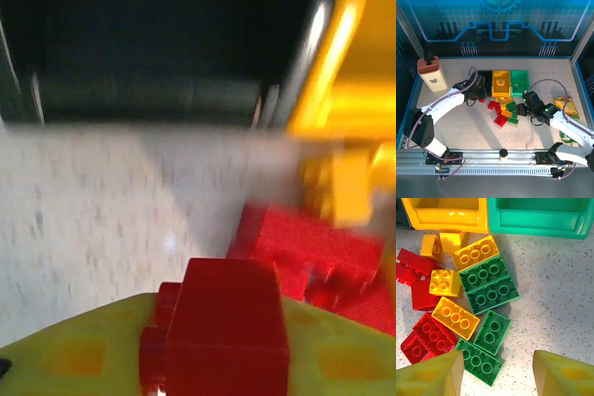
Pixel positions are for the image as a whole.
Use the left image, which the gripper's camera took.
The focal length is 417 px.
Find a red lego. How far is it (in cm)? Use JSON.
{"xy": [224, 336], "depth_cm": 6.8}
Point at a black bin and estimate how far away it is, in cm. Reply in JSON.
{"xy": [143, 103], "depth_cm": 17.2}
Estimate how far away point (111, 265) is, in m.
0.203
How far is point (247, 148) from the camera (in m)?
0.219
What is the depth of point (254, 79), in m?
0.173
